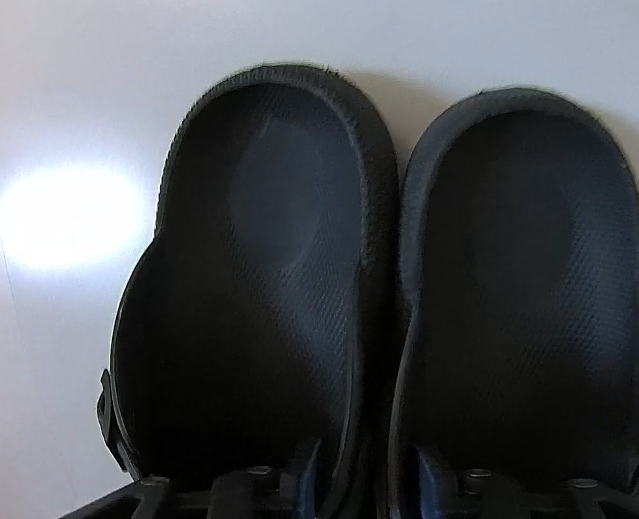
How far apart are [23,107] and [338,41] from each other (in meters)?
0.226

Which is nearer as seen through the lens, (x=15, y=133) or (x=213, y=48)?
(x=213, y=48)

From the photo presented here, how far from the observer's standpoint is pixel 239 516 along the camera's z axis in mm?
73

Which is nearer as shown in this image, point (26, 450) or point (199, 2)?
point (199, 2)

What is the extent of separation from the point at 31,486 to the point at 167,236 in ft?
1.092

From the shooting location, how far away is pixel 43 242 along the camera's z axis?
0.289 m

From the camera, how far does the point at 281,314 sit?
16.2cm

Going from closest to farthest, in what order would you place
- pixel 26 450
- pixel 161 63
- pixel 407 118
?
pixel 407 118 < pixel 161 63 < pixel 26 450

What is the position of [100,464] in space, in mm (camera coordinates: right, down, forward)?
(-166, 142, 303)

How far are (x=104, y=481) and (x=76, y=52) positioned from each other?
30.0 cm

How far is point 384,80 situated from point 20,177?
0.251m

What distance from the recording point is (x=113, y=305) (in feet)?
0.914

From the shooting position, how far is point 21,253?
0.972 ft

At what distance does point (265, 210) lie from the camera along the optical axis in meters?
0.168

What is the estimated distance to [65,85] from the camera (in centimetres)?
27.2

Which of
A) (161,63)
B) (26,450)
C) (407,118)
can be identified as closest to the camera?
(407,118)

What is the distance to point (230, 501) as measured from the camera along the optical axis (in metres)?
0.079

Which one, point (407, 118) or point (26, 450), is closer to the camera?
point (407, 118)

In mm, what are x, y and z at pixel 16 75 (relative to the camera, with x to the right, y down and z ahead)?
(-223, -143, 282)

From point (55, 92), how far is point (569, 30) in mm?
306

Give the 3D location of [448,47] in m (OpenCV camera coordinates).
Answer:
(0.059, -0.106, 0.213)

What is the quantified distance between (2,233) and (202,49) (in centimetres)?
19.9

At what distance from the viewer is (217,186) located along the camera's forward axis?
0.557 ft
